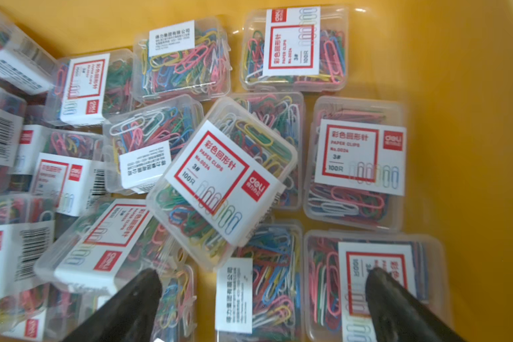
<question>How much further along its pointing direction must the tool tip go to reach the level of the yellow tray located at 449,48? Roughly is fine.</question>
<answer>6 centimeters</answer>
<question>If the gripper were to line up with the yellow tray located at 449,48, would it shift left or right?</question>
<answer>right</answer>
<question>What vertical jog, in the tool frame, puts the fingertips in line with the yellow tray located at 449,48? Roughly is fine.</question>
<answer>8 centimeters up</answer>
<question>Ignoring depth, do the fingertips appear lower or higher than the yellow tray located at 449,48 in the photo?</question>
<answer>lower</answer>
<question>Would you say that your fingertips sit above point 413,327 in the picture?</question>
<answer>yes</answer>
